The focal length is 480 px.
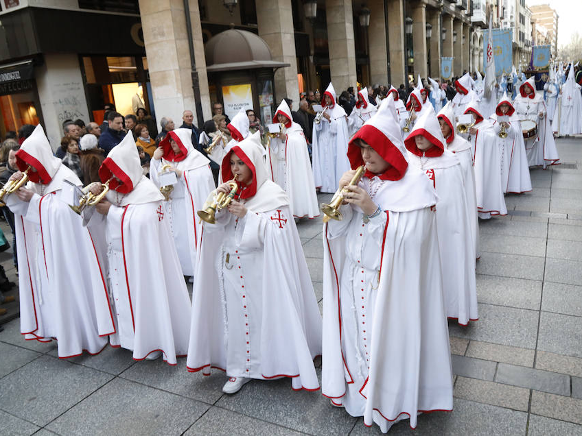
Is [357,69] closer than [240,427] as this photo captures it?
No

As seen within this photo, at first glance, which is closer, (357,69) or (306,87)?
(306,87)

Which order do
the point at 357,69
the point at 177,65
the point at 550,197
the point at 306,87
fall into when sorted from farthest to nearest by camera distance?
1. the point at 357,69
2. the point at 306,87
3. the point at 177,65
4. the point at 550,197

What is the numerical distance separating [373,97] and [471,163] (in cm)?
1254

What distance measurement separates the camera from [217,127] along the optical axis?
10.1 m

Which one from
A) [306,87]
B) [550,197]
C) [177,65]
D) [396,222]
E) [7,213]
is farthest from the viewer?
[306,87]

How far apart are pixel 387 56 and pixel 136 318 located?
2205 cm

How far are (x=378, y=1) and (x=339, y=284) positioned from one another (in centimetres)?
2319

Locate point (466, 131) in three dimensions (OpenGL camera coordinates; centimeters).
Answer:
(302, 149, -822)

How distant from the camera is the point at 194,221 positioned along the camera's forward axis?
6.61 m

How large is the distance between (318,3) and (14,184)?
22.5m

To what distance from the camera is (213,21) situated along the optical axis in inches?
642

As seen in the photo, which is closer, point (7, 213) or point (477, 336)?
point (477, 336)

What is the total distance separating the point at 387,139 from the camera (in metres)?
3.00

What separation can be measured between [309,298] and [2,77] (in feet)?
39.1

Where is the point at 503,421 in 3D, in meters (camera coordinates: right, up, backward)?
(1.53, -1.46, -3.42)

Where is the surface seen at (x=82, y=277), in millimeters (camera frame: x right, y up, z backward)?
(-2119, -609, -4832)

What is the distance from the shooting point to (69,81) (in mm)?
12328

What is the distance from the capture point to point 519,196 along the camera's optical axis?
970 centimetres

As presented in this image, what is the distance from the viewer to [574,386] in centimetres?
377

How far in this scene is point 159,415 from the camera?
3.86 metres

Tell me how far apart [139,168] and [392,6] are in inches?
935

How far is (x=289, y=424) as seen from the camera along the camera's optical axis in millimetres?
3590
